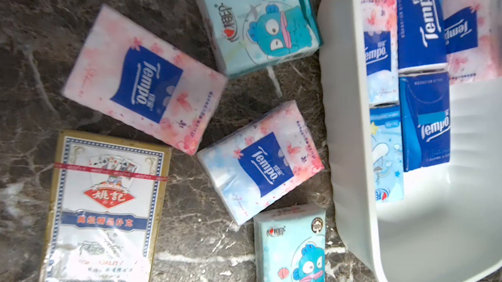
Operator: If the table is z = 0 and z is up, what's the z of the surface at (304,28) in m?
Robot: 0.029 m
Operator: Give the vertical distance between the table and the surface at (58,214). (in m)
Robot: 0.019 m
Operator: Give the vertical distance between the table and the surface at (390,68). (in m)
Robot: 0.035 m
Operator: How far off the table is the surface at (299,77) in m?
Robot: 0.000 m
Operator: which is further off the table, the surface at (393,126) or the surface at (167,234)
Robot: The surface at (393,126)
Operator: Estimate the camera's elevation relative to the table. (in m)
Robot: 0.192 m
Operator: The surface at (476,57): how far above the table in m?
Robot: 0.049 m
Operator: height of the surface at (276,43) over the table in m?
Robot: 0.029 m
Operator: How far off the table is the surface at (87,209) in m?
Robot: 0.019 m
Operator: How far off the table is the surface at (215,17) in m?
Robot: 0.028 m
